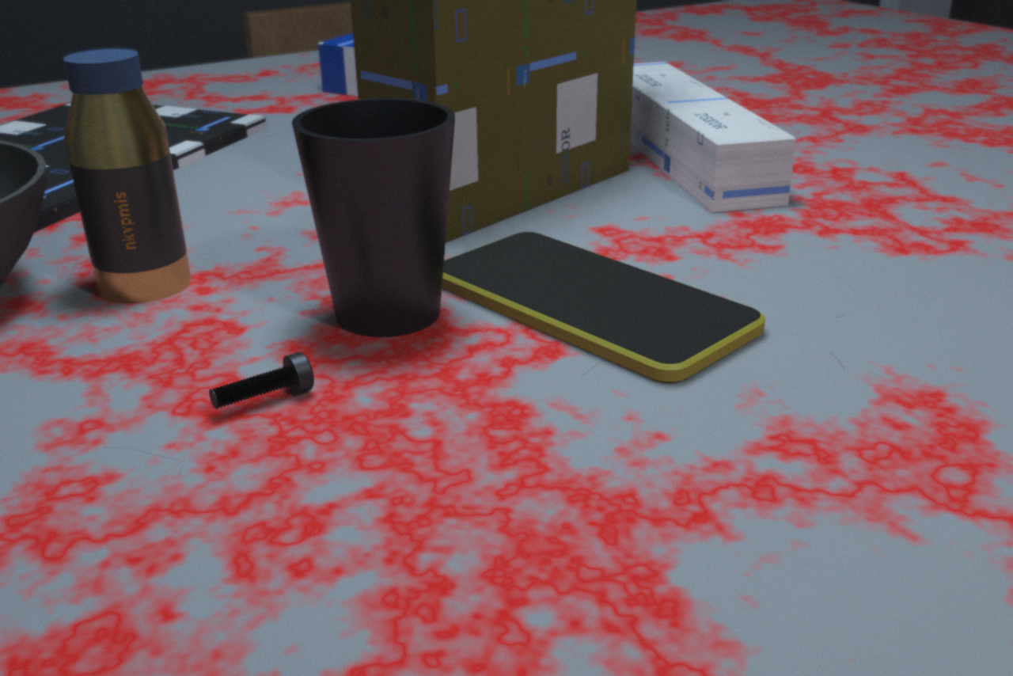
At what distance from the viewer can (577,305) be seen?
17.00 inches

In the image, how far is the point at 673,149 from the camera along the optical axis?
597 mm

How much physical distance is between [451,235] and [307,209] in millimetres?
98

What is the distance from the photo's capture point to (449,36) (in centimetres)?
47.7

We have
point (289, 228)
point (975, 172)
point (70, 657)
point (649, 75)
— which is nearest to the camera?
point (70, 657)

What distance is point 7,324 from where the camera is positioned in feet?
1.447

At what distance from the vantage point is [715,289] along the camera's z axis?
46.4 centimetres

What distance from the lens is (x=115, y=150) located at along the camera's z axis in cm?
42.7

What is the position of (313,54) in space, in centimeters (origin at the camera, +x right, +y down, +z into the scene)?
(-18.2, -26.8, 95.1)

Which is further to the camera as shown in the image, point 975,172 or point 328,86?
point 328,86

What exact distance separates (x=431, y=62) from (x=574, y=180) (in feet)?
0.448

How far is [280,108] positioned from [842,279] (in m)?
0.468

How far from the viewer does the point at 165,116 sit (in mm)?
717

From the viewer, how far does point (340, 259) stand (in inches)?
16.11

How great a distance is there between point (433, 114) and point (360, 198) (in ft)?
0.192

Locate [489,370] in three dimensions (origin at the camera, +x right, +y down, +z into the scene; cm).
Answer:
(-0.7, 1.3, 39.8)

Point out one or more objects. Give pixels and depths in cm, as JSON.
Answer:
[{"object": "bolt", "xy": [267, 382], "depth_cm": 37.4}, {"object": "phone", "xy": [603, 305], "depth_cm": 43.1}]

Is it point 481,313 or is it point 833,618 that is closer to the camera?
point 833,618
